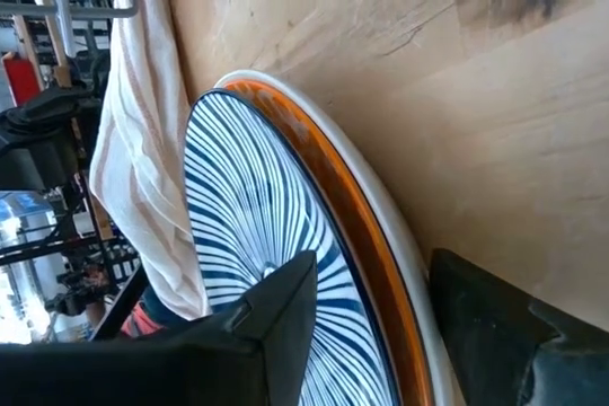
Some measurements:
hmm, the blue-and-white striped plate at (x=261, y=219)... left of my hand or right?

left

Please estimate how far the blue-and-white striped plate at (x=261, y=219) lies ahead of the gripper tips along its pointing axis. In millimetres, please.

58 mm

